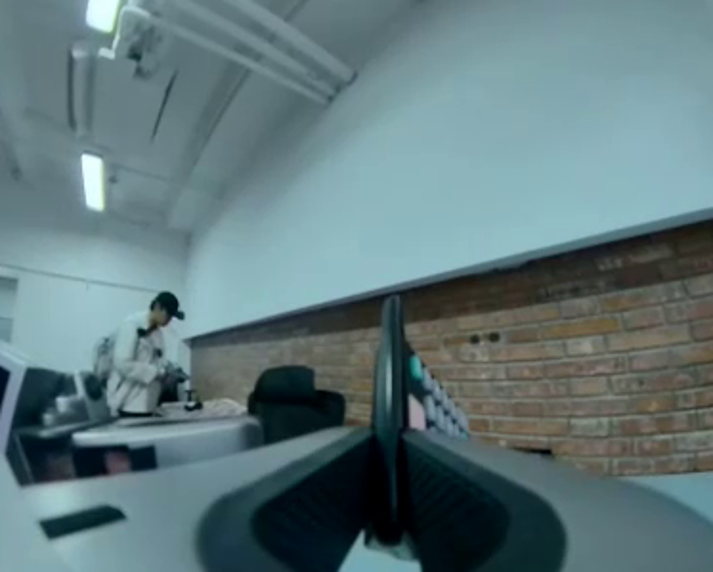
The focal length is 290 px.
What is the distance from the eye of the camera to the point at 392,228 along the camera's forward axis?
3.550 ft

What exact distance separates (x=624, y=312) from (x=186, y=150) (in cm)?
358.5

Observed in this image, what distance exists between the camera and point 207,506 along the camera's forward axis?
50mm

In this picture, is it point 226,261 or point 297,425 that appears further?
point 226,261

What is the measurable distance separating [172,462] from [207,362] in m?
3.428

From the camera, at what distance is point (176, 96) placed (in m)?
1.997

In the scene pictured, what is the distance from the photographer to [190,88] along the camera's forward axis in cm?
194.7

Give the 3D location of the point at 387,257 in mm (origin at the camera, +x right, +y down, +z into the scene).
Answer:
(116, -110, 1080)

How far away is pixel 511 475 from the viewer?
0.209 ft

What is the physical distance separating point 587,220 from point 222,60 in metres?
2.495

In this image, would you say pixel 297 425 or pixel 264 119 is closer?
pixel 297 425

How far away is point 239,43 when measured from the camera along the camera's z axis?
4.701ft

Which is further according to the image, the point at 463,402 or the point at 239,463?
the point at 463,402

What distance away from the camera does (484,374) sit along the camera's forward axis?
85.4 centimetres

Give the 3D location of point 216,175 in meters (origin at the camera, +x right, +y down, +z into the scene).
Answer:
(-1.542, -1.199, 2.905)

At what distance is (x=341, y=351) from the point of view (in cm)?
139.8

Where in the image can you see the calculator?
(388, 374)

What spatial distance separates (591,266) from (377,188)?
0.867 m
